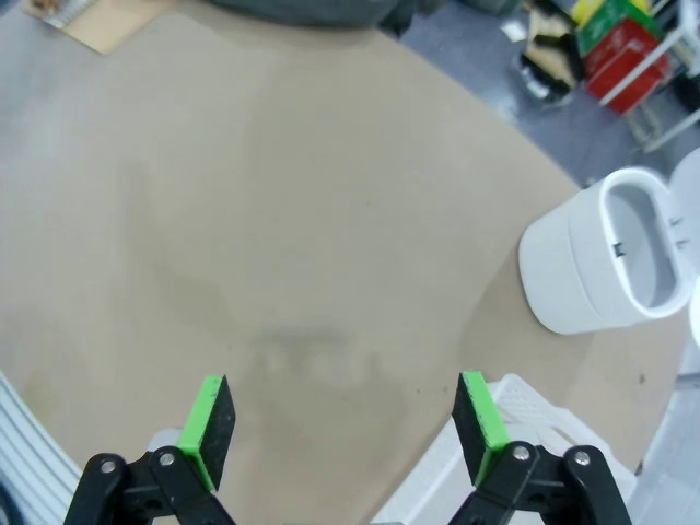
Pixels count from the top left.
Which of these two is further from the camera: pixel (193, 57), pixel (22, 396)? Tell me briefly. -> That would be pixel (193, 57).
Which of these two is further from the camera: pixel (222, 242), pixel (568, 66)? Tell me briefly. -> That would be pixel (568, 66).
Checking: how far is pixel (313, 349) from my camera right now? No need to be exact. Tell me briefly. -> I'd say 0.35 m.
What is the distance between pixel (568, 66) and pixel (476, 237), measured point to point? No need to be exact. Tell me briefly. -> Roughly 1.89 m.
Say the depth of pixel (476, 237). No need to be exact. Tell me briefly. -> The depth is 0.39 m.
